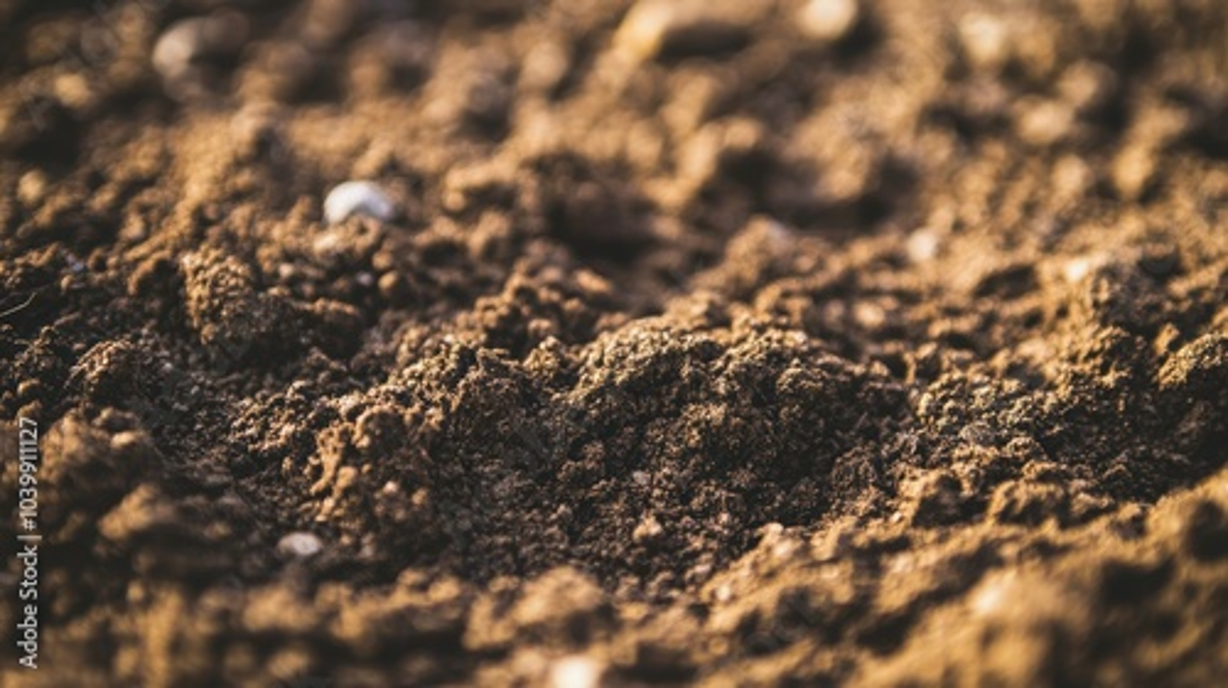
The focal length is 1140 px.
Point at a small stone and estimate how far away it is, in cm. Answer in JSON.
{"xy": [195, 50], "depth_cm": 22.6}
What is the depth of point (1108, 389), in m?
0.169
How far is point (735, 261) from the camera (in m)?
0.194
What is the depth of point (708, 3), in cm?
24.0
